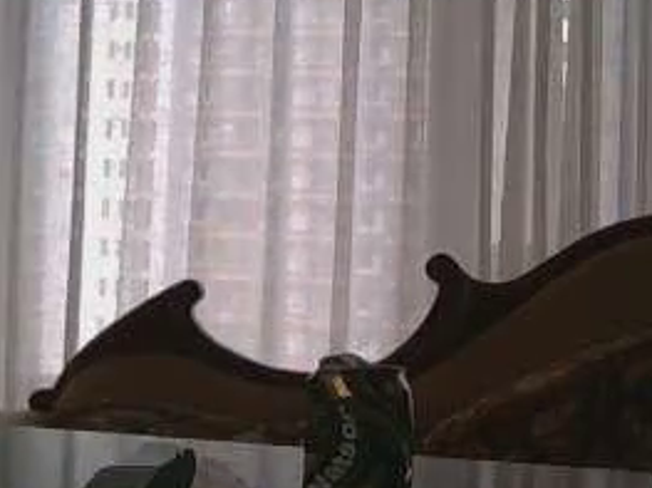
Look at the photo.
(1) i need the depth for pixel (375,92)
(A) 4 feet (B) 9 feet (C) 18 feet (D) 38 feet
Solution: (B)
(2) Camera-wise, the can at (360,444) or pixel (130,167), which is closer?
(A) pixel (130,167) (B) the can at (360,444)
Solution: (B)
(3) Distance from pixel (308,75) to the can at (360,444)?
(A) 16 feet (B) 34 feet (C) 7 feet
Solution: (C)
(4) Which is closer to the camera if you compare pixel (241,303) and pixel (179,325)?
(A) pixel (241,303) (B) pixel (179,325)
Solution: (B)
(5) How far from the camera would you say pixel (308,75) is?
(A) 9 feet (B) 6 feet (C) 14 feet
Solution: (A)
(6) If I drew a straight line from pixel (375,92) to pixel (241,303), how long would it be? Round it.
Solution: 2 feet
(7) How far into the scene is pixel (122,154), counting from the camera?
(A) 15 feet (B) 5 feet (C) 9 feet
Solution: (C)
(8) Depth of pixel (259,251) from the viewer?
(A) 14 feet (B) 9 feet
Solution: (B)
